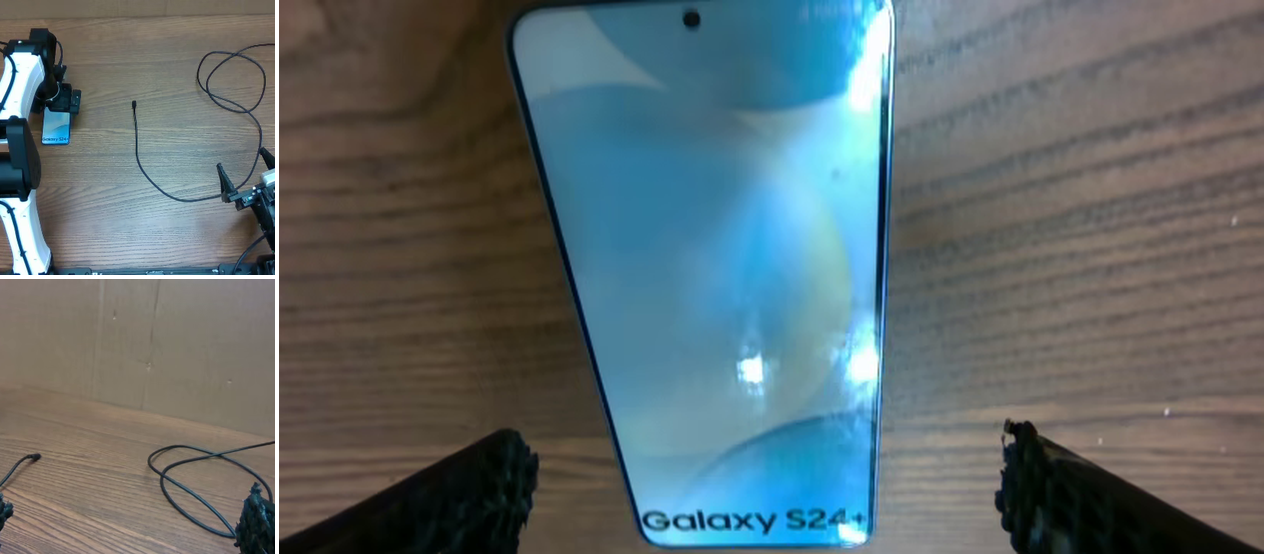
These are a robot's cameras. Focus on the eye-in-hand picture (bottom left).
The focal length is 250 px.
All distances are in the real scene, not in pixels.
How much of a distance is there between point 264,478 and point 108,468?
0.891 feet

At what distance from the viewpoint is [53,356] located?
68.6 cm

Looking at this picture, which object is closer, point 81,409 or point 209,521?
point 209,521

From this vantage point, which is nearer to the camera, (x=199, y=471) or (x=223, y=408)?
(x=199, y=471)

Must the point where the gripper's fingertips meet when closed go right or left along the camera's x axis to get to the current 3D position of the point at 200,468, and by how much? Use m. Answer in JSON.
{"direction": "right", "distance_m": 0.118}

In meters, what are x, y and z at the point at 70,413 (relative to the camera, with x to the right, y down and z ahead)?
(-0.165, -0.008, 0.605)

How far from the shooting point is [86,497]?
354 mm

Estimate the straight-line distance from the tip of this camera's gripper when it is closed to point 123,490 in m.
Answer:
0.29

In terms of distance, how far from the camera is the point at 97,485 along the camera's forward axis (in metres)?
0.38

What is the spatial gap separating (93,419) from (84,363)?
0.588 feet

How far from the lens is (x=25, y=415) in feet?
1.86

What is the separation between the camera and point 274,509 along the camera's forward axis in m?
0.08

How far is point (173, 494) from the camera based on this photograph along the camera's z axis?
1.248ft

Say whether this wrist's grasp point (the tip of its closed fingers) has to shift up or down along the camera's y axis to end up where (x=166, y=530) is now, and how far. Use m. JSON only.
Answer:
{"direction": "down", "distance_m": 0.111}

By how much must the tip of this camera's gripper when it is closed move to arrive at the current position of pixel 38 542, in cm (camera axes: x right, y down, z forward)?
(-11.0, 11.2, 18.6)

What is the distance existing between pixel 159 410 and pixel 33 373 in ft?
1.29

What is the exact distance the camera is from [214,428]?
2.001ft

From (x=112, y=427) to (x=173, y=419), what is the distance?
16.6 cm

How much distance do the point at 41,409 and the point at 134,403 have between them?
240 mm

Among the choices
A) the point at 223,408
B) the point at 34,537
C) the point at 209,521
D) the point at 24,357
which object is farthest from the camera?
the point at 24,357

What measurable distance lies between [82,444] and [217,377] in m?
0.34

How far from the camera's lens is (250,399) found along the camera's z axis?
1.911 feet

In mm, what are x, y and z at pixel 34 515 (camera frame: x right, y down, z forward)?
(-134, 128, 314)

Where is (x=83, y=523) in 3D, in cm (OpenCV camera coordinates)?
(-6.9, 13.7, 31.2)

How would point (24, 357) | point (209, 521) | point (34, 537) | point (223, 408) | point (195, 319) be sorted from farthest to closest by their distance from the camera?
point (24, 357) → point (223, 408) → point (195, 319) → point (209, 521) → point (34, 537)

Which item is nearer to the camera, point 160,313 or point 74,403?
point 160,313

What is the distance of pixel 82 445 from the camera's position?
47.6 centimetres
